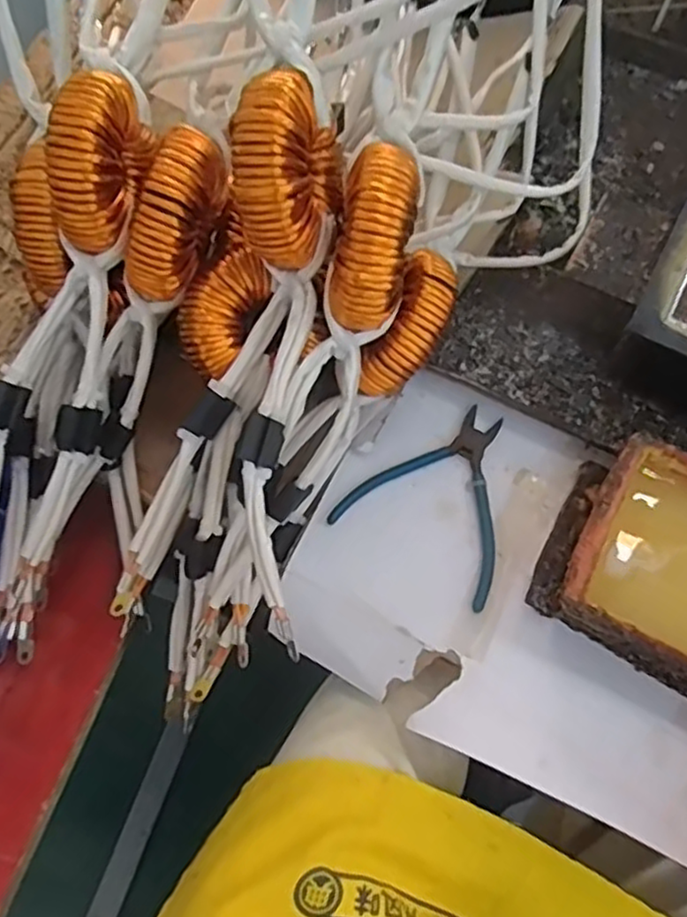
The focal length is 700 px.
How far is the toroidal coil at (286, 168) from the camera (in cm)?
42.3
